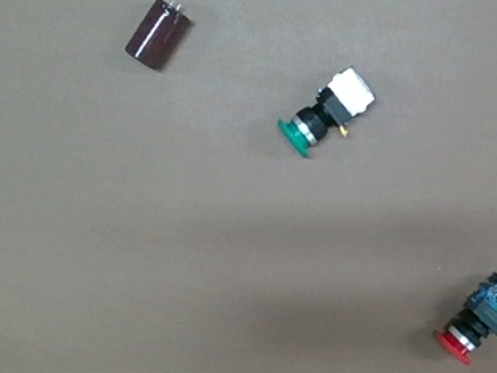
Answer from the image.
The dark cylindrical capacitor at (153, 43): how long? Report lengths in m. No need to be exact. 0.05 m.
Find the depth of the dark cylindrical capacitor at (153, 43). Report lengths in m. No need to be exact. 0.50 m.
